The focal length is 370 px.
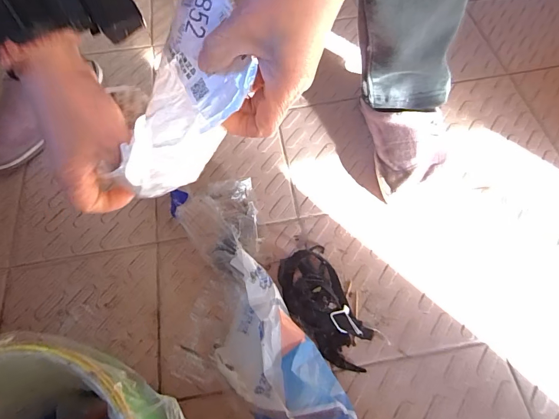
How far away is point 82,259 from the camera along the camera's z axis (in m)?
0.506

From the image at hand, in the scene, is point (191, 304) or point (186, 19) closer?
point (186, 19)

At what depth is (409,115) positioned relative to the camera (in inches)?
19.58

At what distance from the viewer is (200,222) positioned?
51.3cm

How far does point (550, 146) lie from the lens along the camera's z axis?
55.1cm

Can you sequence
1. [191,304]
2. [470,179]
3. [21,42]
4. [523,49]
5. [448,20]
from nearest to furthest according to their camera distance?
[21,42] < [448,20] < [191,304] < [470,179] < [523,49]

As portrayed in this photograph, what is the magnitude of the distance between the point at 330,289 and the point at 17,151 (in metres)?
0.490

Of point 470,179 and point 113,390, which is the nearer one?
point 113,390

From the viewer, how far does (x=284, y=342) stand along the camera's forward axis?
1.304 feet

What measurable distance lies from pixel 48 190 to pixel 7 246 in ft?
0.310

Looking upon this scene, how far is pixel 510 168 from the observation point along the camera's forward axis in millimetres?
541

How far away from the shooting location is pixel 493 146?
0.561 meters

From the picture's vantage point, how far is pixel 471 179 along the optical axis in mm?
540

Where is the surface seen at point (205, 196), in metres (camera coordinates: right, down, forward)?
(-0.107, -0.018, 0.528)

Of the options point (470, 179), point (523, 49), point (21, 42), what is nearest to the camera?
point (21, 42)

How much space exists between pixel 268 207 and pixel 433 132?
0.252 meters

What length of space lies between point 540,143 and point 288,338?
0.483 meters

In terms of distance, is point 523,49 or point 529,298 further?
point 523,49

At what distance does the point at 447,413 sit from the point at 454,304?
7.74 inches

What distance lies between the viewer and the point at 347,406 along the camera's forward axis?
0.386 meters

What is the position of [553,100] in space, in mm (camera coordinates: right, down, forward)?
(443, -176, 590)

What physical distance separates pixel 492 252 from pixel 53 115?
0.556 meters

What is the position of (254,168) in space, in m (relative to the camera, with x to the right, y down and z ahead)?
(-0.039, -0.064, 0.560)
